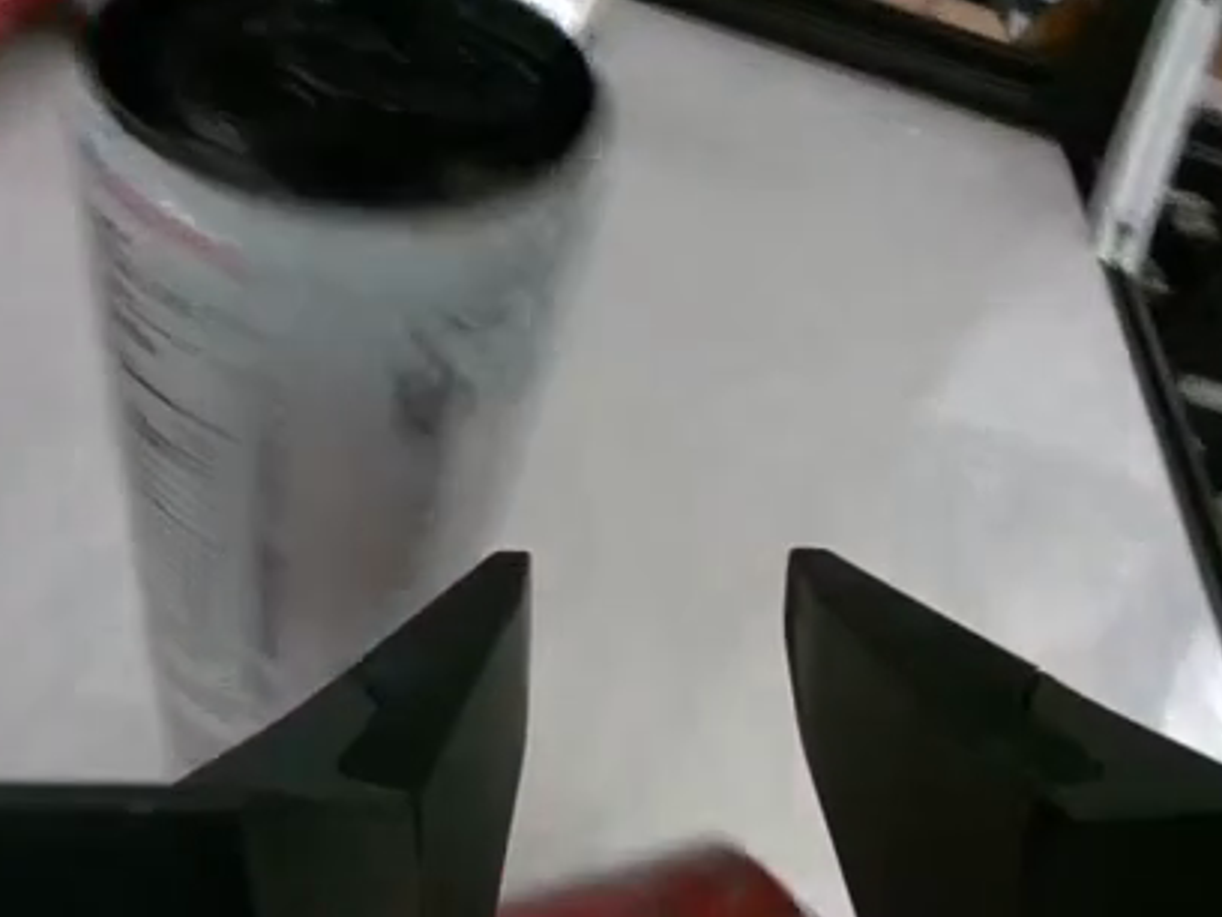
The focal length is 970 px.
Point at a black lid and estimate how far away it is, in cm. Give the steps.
Position in the image: (330, 76)
Edges: (94, 76), (591, 76)
Size in pixels = 591 − 94 = 497 px
Physical size ≈ 5.3 cm
Depth = focal length × physical size ÷ size in pixels = 970 × 5.3 ÷ 497 = 10.3 cm
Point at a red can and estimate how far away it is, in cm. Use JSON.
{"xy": [696, 900], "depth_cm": 14.6}
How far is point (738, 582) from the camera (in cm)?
27.0
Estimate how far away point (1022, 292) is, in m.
0.415
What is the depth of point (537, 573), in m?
0.256
